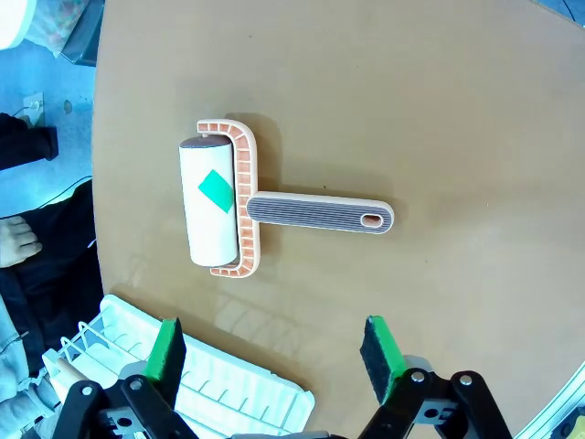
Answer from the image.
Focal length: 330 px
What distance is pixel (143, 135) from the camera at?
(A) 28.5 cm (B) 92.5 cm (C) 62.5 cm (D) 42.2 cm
A
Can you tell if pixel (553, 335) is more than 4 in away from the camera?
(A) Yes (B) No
A
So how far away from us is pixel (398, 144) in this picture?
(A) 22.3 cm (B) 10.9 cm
A
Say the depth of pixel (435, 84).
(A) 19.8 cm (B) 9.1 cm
A
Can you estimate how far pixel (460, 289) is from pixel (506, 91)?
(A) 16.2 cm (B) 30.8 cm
A
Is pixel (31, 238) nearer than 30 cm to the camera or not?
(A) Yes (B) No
B
